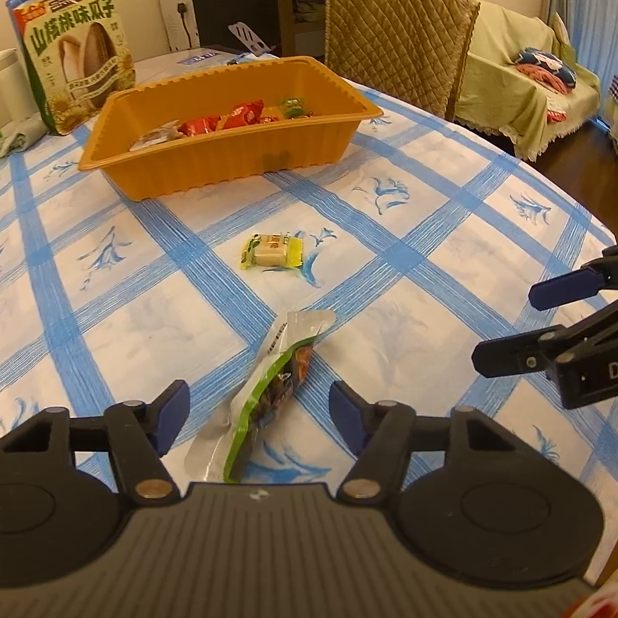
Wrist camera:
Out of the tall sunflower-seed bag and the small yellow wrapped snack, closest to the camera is the small yellow wrapped snack.
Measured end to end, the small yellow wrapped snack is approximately 0.046 meters.
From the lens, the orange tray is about 0.293 meters away.
